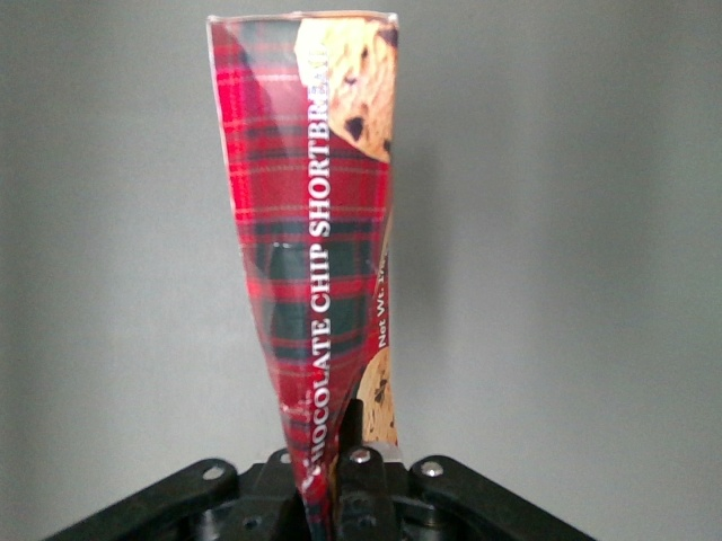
Seen from the camera, the spot at (511, 296) lies at a depth of 452 mm.
In camera coordinates, the spot at (122, 271) has a depth of 421 mm.
The vector from the spot at (511, 296) to the spot at (349, 317) has a length of 375 mm.
The spot at (147, 470) lies at a distance from the spot at (501, 322) of about 395 mm.
The spot at (677, 471) is at a depth of 487 mm.
The distance separating the spot at (86, 419) and the spot at (122, 271) is roughly 156 mm.
Between the spot at (349, 317) and the spot at (86, 419), the one closer to the camera is the spot at (349, 317).
